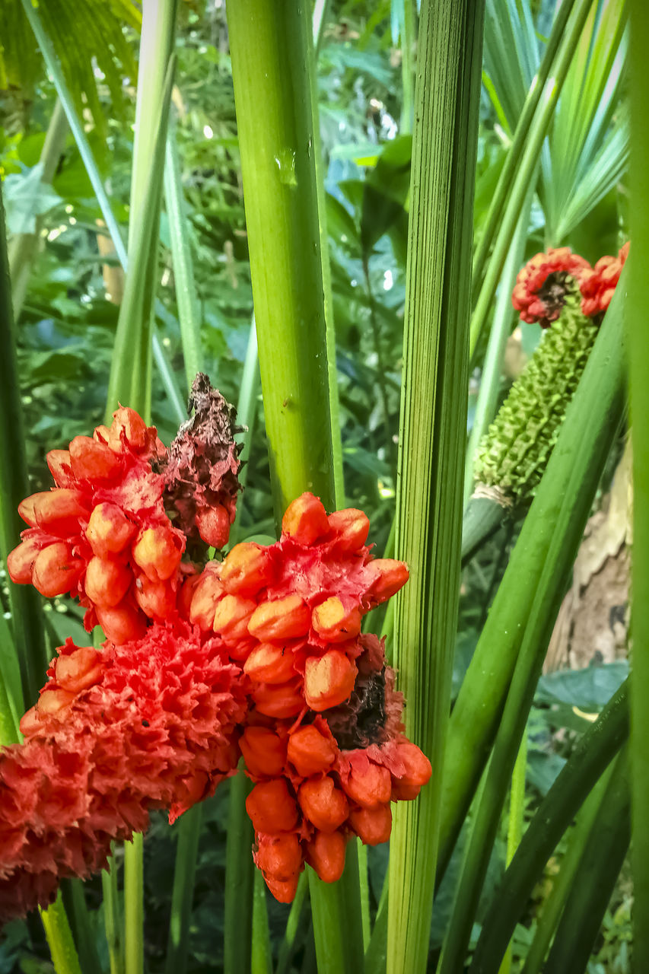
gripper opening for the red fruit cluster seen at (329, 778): 0.06 meters.
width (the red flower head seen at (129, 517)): 0.09 meters.
